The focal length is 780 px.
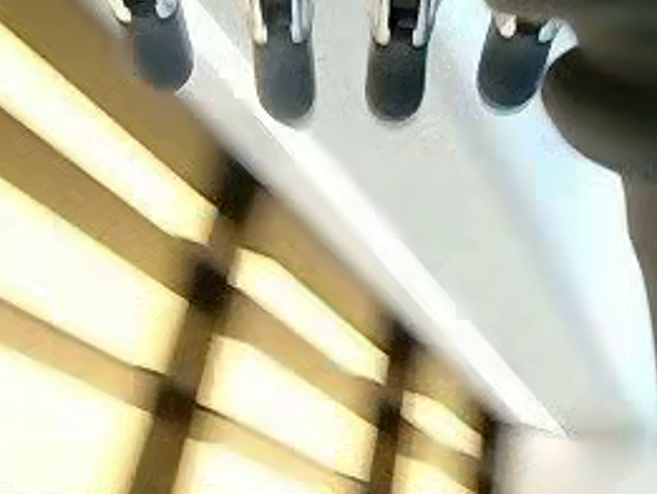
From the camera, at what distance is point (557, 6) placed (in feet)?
0.236

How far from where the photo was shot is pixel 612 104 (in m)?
0.075

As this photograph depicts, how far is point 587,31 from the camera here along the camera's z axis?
7.2 centimetres

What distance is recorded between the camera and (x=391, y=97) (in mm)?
189
